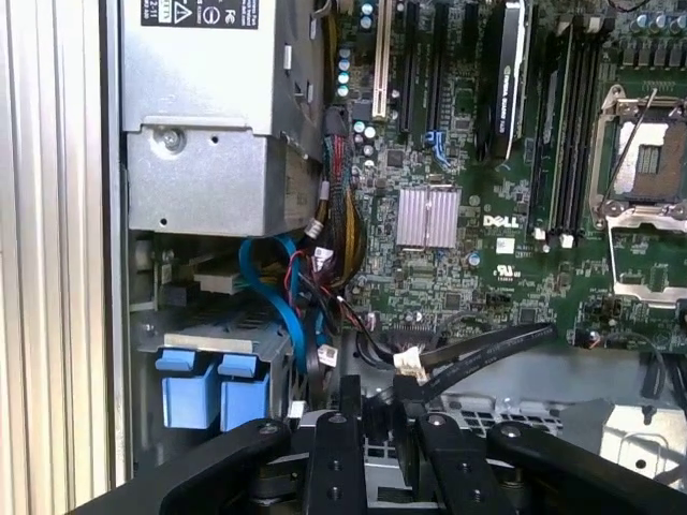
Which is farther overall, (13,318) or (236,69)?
(13,318)

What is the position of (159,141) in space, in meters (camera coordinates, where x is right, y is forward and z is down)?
(-0.081, 0.184, -0.053)

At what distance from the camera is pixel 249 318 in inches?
9.66

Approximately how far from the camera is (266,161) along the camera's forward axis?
181mm

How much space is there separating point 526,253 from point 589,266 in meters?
0.05

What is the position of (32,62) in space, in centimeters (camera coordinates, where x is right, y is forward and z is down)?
(-25.9, 34.9, -16.6)

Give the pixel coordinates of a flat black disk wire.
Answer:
[483,348]

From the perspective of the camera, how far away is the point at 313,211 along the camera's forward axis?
31.8cm

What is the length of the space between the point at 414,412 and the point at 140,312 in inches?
5.72

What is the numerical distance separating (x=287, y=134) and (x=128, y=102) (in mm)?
69

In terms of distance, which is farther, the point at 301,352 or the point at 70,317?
the point at 70,317

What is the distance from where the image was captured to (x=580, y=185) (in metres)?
0.30

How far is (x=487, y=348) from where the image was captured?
19.3 cm

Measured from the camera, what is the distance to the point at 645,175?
0.984ft

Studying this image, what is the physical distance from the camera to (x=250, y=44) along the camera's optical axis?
173 millimetres

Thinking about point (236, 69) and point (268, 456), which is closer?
point (268, 456)

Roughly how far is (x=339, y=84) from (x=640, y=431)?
0.29 m

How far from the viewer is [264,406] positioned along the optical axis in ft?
0.68
